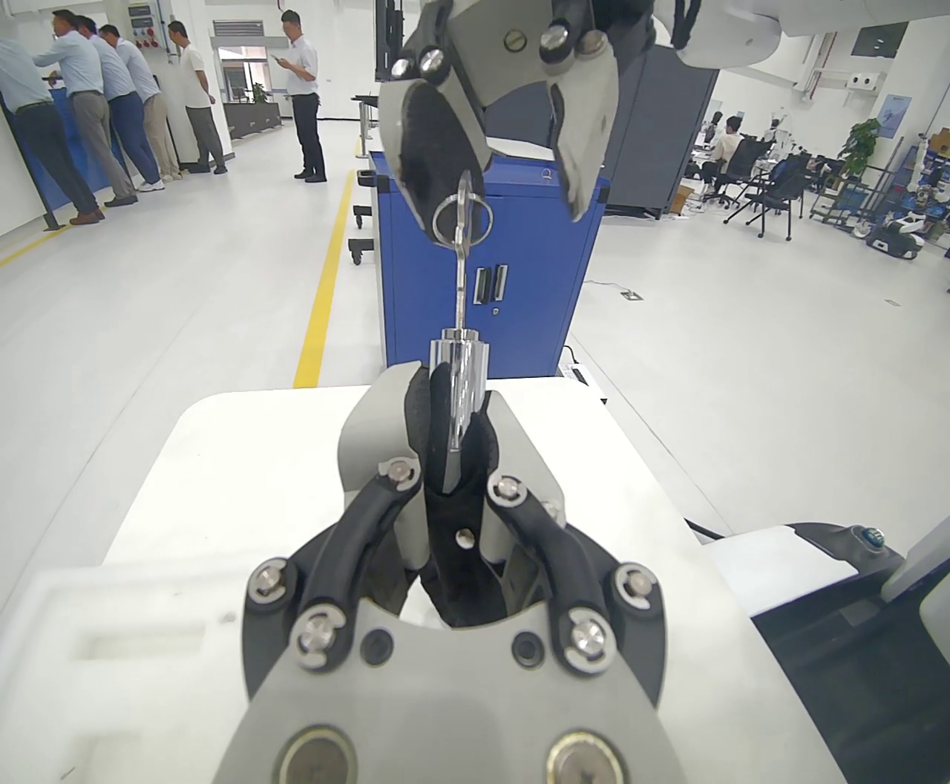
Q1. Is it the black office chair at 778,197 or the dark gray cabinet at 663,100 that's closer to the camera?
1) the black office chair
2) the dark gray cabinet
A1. 2) the dark gray cabinet

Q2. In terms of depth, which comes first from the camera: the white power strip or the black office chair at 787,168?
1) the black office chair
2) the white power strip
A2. 2) the white power strip

